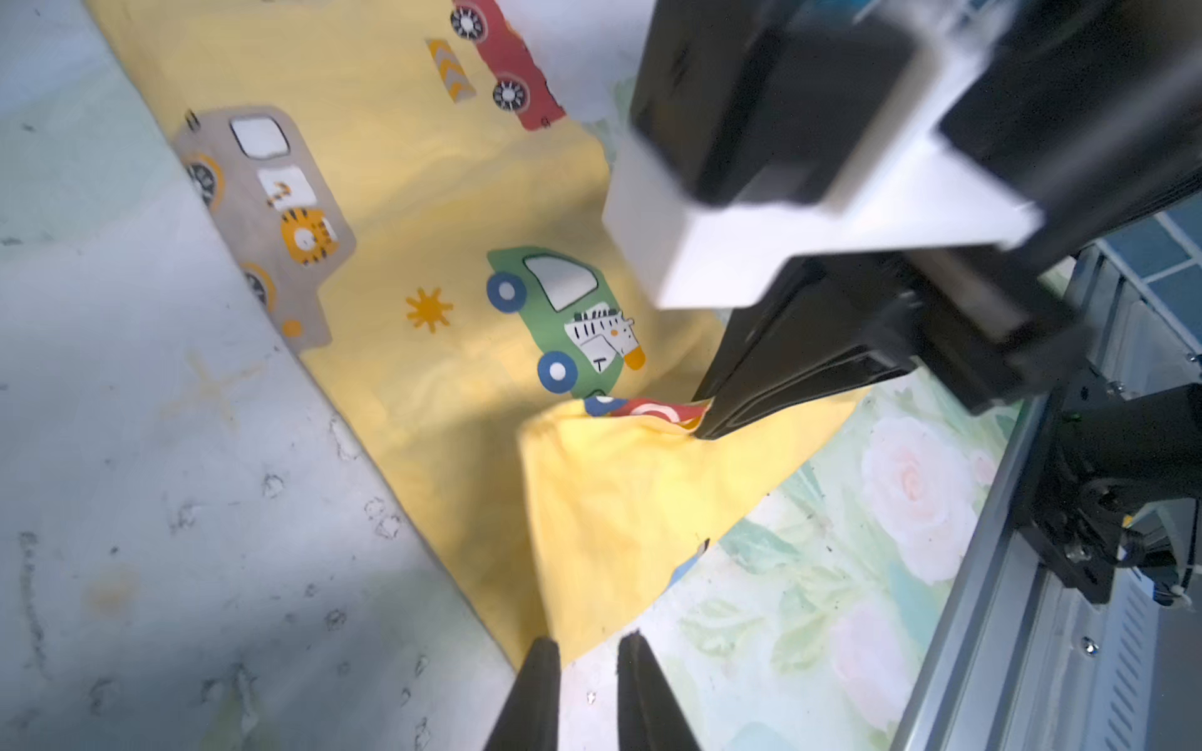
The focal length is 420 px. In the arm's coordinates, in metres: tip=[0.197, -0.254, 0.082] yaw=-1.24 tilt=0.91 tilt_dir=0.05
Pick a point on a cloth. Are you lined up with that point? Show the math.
Cloth: at (398, 176)
Going straight down, the gripper lands at: (526, 621)
Offset right in the image: about -0.069 m
Offset up in the image: about 0.172 m
Image right, in the arm's axes = (cos(yaw), sin(yaw)) = (cos(-1.24), sin(-1.24)) = (0.325, -0.946)
Image up, in the arm's axes = (-sin(yaw), cos(yaw)) = (0.946, 0.325)
Move = offset right * image right + offset up * image up = -0.069 * (0.325, -0.946) + 0.172 * (0.946, 0.325) = (0.140, 0.121) m
Target = tip + move = (0.197, -0.254) + (0.140, 0.121) = (0.337, -0.133) m
Distance to move = sqrt(0.140^2 + 0.121^2) = 0.185 m
Lined up (within 0.02 m)? 0.185 >= 0.02, so no
